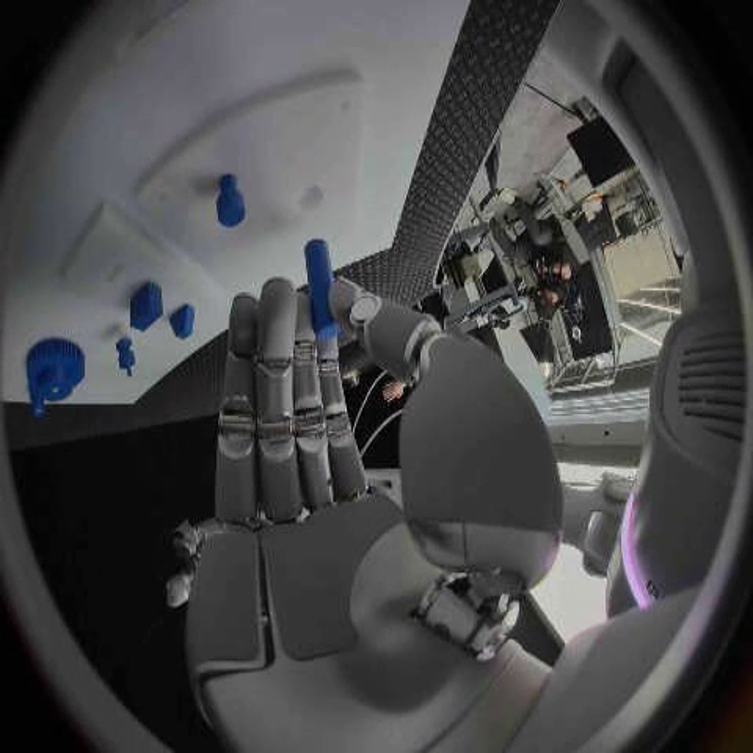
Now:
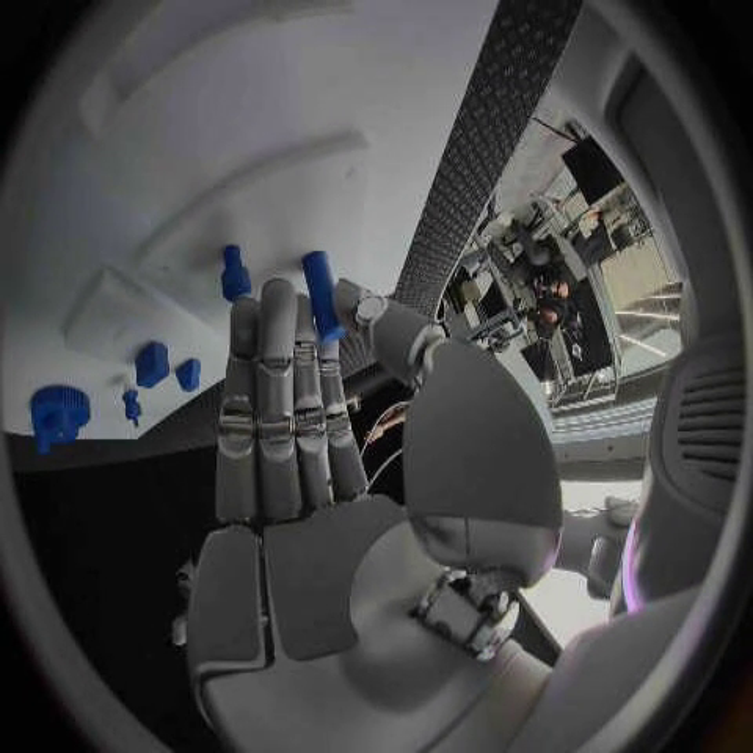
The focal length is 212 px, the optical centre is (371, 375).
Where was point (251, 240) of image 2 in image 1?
[248, 172]
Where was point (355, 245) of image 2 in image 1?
[351, 187]
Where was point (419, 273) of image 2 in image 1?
[417, 229]
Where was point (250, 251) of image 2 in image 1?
[246, 184]
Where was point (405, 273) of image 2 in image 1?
[403, 227]
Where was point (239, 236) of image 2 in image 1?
[236, 165]
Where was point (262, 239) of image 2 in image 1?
[259, 171]
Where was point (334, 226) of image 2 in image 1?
[331, 163]
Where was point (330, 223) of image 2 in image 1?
[326, 159]
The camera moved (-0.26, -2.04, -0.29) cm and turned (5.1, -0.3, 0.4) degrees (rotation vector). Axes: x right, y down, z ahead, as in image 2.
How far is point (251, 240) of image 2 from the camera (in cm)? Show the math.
Same point in image 1: (248, 172)
Lens distortion: too large to triangulate
Depth ~ 8.6 cm
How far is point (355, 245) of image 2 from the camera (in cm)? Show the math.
Same point in image 1: (351, 187)
Lens distortion: too large to triangulate
Depth ~ 13.3 cm
